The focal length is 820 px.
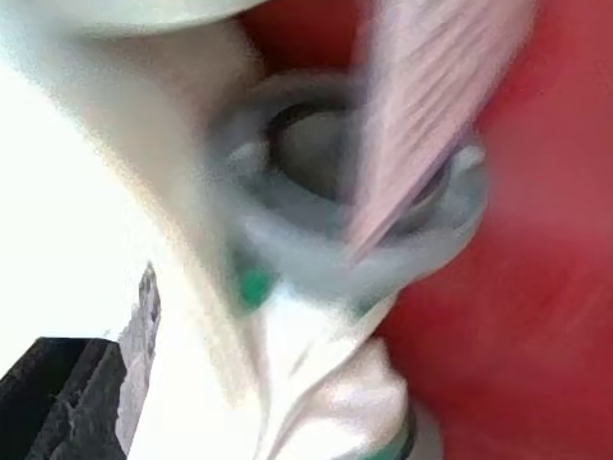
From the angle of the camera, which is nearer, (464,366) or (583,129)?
(583,129)

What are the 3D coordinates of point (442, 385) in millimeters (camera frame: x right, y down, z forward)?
(85, 97, 504)

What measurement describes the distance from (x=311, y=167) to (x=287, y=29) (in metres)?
0.068

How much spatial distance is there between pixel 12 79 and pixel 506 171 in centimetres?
20.1

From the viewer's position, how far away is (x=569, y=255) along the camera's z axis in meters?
0.386

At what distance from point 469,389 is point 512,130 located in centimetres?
20.1

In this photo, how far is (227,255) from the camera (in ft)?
1.093

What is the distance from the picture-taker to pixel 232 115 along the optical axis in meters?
0.326

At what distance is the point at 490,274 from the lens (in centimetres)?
41.6

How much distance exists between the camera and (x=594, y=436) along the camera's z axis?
1.556ft

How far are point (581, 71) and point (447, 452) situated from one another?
29.3 centimetres

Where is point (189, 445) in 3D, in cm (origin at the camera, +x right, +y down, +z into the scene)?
(-5.5, 10.3, 39.5)

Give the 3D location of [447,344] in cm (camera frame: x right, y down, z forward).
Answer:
(8.3, 6.7, 47.3)

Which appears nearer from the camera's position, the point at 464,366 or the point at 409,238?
the point at 409,238

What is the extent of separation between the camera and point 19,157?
0.977ft

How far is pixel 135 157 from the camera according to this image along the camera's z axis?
0.990 ft

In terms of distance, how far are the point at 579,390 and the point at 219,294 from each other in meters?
0.231

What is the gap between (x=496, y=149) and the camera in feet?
1.179

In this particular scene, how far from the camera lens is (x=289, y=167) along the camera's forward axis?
1.056 ft

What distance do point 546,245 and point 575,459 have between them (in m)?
0.187
